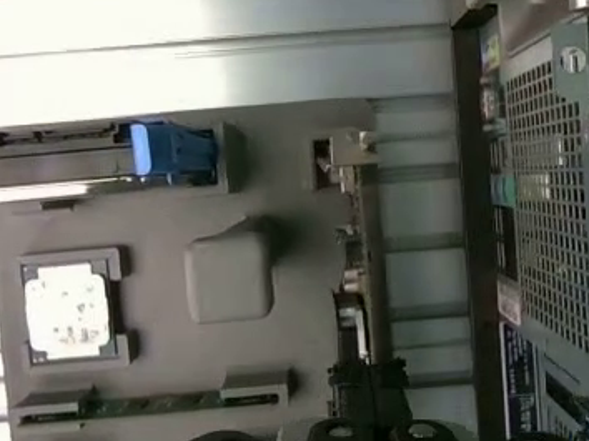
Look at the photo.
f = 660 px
the depth at the spot at pixel column 122, row 90 (centimetres)?
Answer:
roughly 37.4 centimeters
Which is closest to the camera between the spot at pixel column 451, row 223 and the spot at pixel column 20, row 145?
Answer:
the spot at pixel column 20, row 145
What's the camera's distance to the spot at pixel column 273, row 405 (centimetres)?
Answer:
roughly 35.5 centimeters
How far off is the spot at pixel column 273, row 405 from the spot at pixel column 122, row 90 (centimetres)?
Answer:
roughly 19.3 centimeters
Which is the more distant of the spot at pixel column 480, row 350 and the spot at pixel column 158, row 145?
Answer:
the spot at pixel column 480, row 350
what depth is the spot at pixel column 265, row 22 at
Give it in centimetres.
Answer:
roughly 36.7 centimeters
How distant is the spot at pixel column 158, row 145 from the spot at pixel column 480, row 350 (centimetres)?
Answer:
roughly 22.8 centimeters
